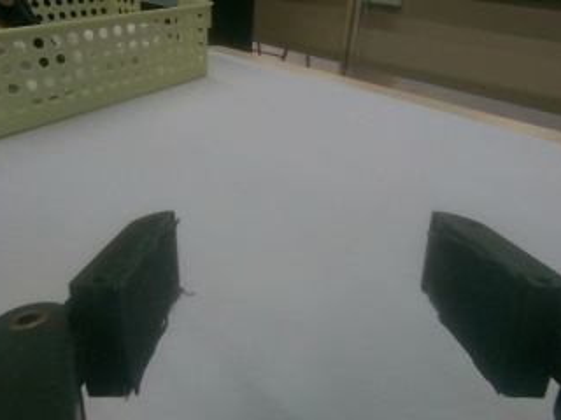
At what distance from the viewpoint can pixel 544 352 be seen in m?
0.07

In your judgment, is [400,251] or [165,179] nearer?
[400,251]

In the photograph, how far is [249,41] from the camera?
4.569 feet

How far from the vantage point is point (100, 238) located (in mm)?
219

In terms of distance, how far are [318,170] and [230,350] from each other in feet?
0.55

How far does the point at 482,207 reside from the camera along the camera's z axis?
10.51 inches

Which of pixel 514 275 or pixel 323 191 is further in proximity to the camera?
pixel 323 191

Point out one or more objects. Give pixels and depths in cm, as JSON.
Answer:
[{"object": "basket", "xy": [71, 70], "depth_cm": 33.7}]

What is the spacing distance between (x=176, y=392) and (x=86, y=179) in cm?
18.3

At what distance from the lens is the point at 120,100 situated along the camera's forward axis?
1.280ft

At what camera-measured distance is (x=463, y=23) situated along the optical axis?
1434 mm

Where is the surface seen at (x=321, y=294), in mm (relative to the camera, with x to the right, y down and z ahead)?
(21, 43, 194)

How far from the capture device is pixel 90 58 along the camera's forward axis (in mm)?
347

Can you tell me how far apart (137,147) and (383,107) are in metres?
0.26

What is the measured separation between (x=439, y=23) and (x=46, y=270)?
1657 mm

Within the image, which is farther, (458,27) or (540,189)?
(458,27)

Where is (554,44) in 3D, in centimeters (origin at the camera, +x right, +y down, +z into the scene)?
(92.7, -56.1, 131.3)

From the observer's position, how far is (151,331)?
7.7 cm
